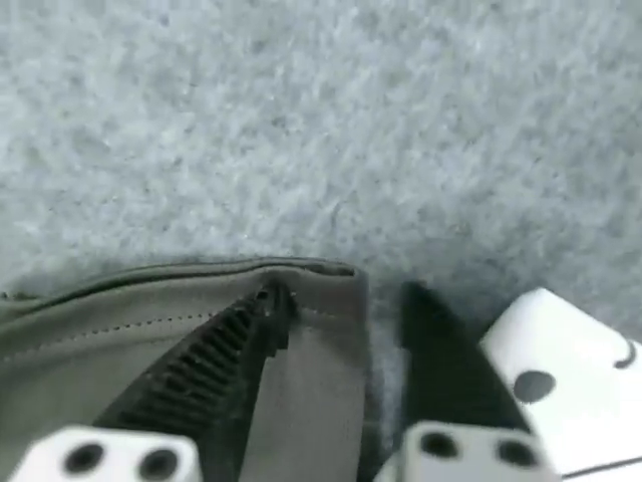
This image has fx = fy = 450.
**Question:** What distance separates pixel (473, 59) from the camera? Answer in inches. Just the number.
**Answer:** 3.5

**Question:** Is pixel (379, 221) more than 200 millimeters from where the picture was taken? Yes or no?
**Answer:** no

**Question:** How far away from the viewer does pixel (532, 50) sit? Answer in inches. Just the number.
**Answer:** 3.4

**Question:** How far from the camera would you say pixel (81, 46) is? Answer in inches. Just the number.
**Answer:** 3.5

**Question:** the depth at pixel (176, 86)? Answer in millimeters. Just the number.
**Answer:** 93

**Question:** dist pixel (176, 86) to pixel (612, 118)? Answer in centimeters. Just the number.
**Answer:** 8.8

